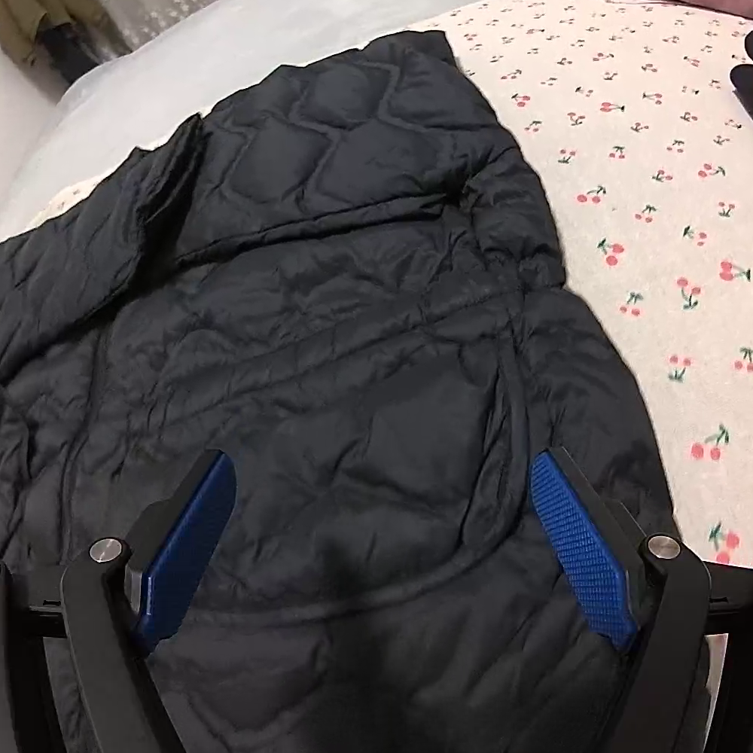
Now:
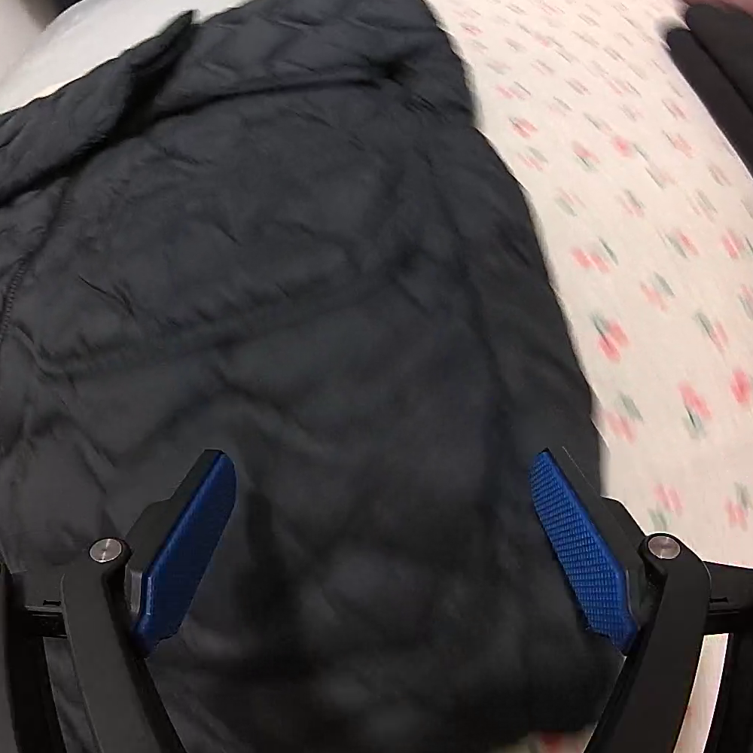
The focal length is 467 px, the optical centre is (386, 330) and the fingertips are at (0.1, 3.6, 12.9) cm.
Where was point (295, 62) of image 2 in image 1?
[331, 194]
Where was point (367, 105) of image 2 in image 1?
[428, 254]
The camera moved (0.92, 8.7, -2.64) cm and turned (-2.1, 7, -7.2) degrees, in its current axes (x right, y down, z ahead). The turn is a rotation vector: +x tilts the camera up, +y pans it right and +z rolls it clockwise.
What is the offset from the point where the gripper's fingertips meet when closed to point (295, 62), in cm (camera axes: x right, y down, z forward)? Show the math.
In image 1: (331, 194)
Lens distortion: too large to triangulate
Estimated depth ~ 27.2 cm
Right of the camera ~ -6.1 cm
Down from the camera ~ -18.0 cm
From the fingertips = (right, down, depth) - fingertips = (-6.1, -18.0, 27.2) - (0.1, 3.6, 12.9) = (-6.2, -21.6, 14.3) cm
Is that point where the fingertips would close? no
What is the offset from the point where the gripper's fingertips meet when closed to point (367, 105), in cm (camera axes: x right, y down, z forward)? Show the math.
In image 1: (428, 254)
Lens distortion: too large to triangulate
Estimated depth ~ 25.1 cm
Right of the camera ~ -1.1 cm
Down from the camera ~ -13.2 cm
From the fingertips = (right, down, depth) - fingertips = (-1.1, -13.2, 25.1) - (0.1, 3.6, 12.9) = (-1.2, -16.8, 12.2) cm
Is that point where the fingertips would close? no
